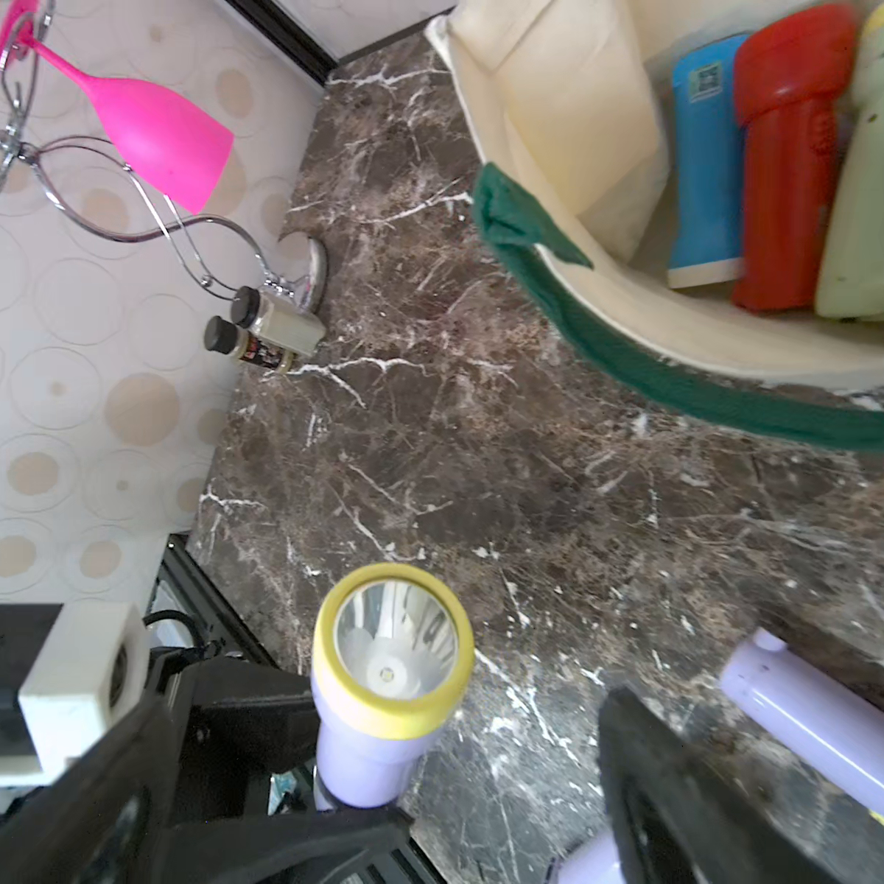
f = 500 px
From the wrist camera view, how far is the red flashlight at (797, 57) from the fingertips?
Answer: 12.1 inches from the fingertips.
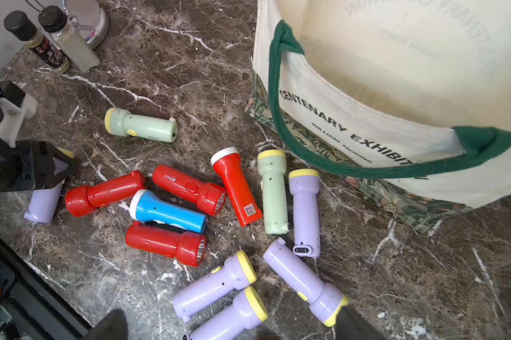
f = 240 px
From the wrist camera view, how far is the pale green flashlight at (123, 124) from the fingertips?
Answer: 15.8 inches from the fingertips.
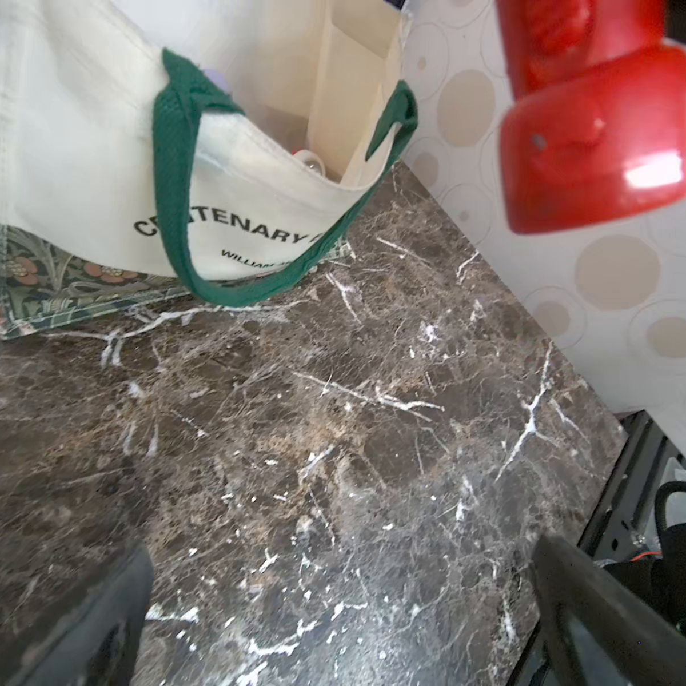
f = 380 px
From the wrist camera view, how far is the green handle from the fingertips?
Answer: 6.6 inches from the fingertips.
